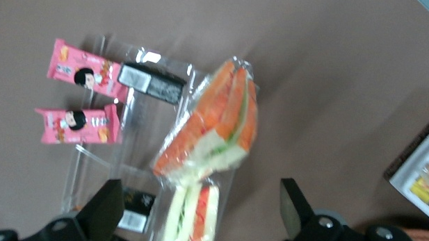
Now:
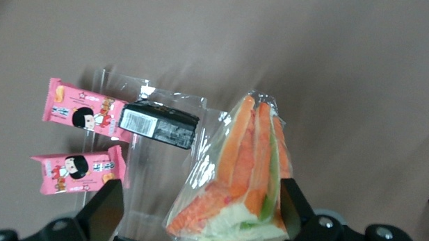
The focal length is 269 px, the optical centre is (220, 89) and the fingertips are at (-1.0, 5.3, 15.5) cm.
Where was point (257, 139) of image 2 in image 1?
[232, 91]
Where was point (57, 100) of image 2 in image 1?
[61, 59]
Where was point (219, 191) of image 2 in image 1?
[197, 121]
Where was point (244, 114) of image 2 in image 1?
[224, 73]
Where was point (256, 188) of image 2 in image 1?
[226, 124]
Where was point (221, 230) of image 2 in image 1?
[197, 159]
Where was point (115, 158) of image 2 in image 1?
[110, 114]
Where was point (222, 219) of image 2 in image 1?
[198, 148]
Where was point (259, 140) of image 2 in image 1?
[234, 92]
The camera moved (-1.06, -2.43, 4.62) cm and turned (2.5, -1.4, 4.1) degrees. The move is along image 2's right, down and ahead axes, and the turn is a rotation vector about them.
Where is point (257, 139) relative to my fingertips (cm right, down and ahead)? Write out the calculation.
Match in image 1: (232, 91)
Lens distortion: small
With the camera's turn undone = (232, 91) rotated by (-2.5, 1.4, -4.1) degrees = (239, 102)
Disparity in y = 102 - 139 = -37 px
Pixels from centre = 102 - 89 = 13 px
Depth = (focal length * move down - pixels from centre * move ahead) / disparity = (269 * (-2.43) - 13 * 4.62) / (-37) = (-653.67 - 60.06) / (-37) = -713.73 / (-37) = 19.3 cm
Right of the camera = (x - centre x) * depth / focal length = (257 - 220) * 19.3 / 269 = 2.7 cm
Down from the camera = (y - centre y) * depth / focal length = (139 - 89) * 19.3 / 269 = 3.6 cm
From the fingertips = (right, down, depth) - fingertips = (2.7, 3.6, 19.3) - (-1.0, 5.3, 15.5) = (3.7, -1.7, 3.8) cm
Is that point where the fingertips would close? no
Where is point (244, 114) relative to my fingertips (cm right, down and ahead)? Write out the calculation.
Match in image 1: (224, 73)
Lens distortion: small
With the camera's turn undone = (224, 73) rotated by (-2.5, 1.4, -4.1) degrees = (230, 84)
Disparity in y = 84 - 114 = -30 px
Pixels from centre = 84 - 89 = -5 px
Depth = (focal length * move down - pixels from centre * move ahead) / disparity = (269 * (-2.43) - (-5) * 4.62) / (-30) = (-653.67 - (-23.1)) / (-30) = -630.57 / (-30) = 21.0 cm
Right of the camera = (x - centre x) * depth / focal length = (244 - 220) * 21.0 / 269 = 1.9 cm
Down from the camera = (y - centre y) * depth / focal length = (114 - 89) * 21.0 / 269 = 2.0 cm
From the fingertips = (right, down, depth) - fingertips = (1.9, 2.0, 21.0) - (-1.0, 5.3, 15.5) = (2.9, -3.3, 5.5) cm
Is that point where the fingertips would close? no
